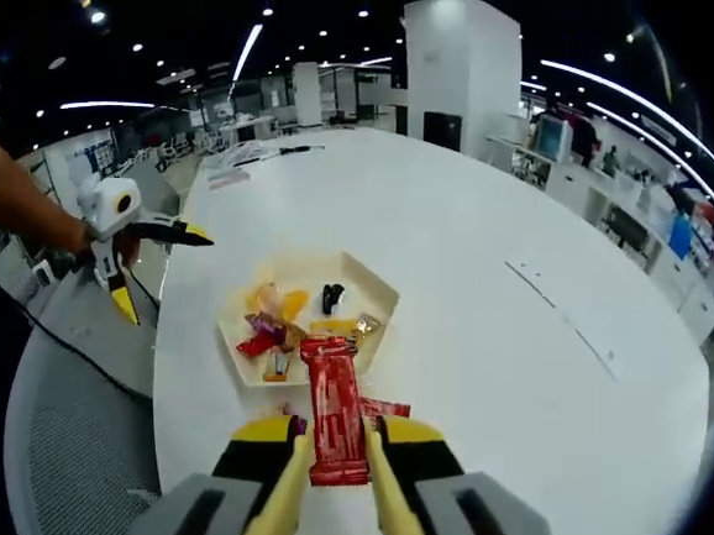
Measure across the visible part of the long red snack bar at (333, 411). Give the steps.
Actual span ≈ 2.7 cm
Edge pixels: (312, 413), (362, 409)
Span in pixels = √((362 - 312)² + (413 - 409)²) = 50 px
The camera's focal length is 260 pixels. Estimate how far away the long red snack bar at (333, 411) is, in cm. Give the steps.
Depth = focal length × actual span / span in pixels = 260 × 2.7 / 50 = 14.0 cm
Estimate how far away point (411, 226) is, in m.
0.480
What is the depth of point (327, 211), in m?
0.540
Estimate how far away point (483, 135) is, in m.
2.059
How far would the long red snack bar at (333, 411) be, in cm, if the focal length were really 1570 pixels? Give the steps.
Depth = focal length × actual span / span in pixels = 1570 × 2.7 / 50 = 84.8 cm
